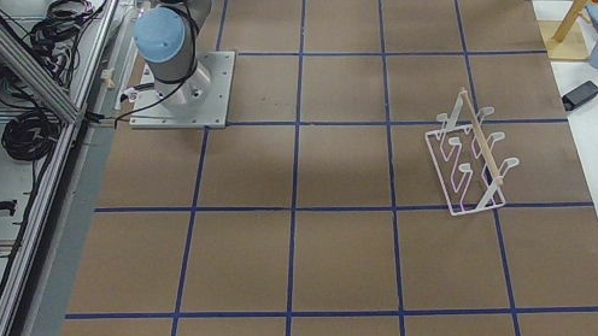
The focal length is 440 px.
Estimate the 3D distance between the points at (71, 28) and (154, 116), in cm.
143.7
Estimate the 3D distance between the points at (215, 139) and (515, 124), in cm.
79.0
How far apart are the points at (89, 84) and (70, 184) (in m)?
0.48
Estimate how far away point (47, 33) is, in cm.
217.7
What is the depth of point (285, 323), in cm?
93.6
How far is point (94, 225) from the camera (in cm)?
104.2
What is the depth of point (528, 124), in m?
1.17
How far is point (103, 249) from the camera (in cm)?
101.6
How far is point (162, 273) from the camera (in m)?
0.99
